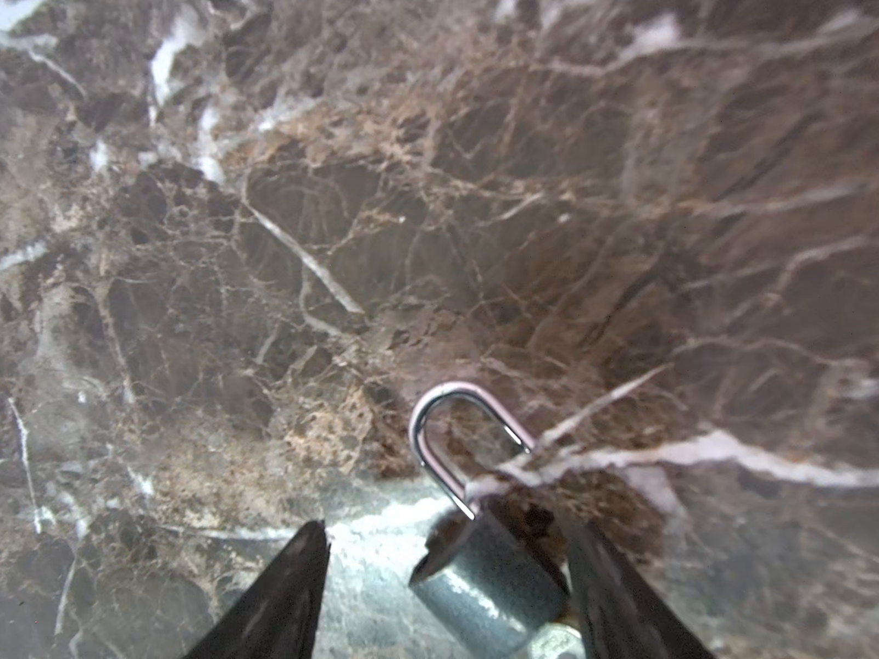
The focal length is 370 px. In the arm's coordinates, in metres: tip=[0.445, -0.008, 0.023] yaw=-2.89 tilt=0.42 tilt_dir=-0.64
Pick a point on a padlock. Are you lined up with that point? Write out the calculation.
Padlock: pixel (489, 584)
Where the gripper would land: (452, 513)
Offset right in the picture ≈ 0.012 m
Offset up in the picture ≈ -0.008 m
Picture right, in the arm's axes = (cos(yaw), sin(yaw)) = (cos(-2.89), sin(-2.89)) = (-0.969, -0.249)
Picture up, in the arm's axes = (-sin(yaw), cos(yaw)) = (0.249, -0.969)
Move = offset right × picture right + offset up × picture up = 0.012 × (-0.969, -0.249) + (-0.008) × (0.249, -0.969) = (-0.014, 0.005) m
Target = tip + move = (0.445, -0.008) + (-0.014, 0.005) = (0.431, -0.003) m
Distance to move = √((-0.014)² + 0.005²) = 0.015 m
Lined up (within 0.02 m)? 0.015 < 0.02, so yes
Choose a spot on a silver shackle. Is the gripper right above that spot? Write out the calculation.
Silver shackle: pixel (453, 390)
Where the gripper would land: (452, 513)
Offset right in the picture ≈ 0.000 m
Offset up in the picture ≈ 0.034 m
Picture right, in the arm's axes = (cos(yaw), sin(yaw)) = (cos(-2.89), sin(-2.89)) = (-0.969, -0.249)
Picture up, in the arm's axes = (-sin(yaw), cos(yaw)) = (0.249, -0.969)
Move = offset right × picture right + offset up × picture up = 0.000 × (-0.969, -0.249) + 0.034 × (0.249, -0.969) = (0.008, -0.033) m
Target = tip + move = (0.445, -0.008) + (0.008, -0.033) = (0.453, -0.041) m
Distance to move = √(0.008² + (-0.033)²) = 0.034 m
Lined up (within 0.02 m)? 0.034 ≥ 0.02, so no
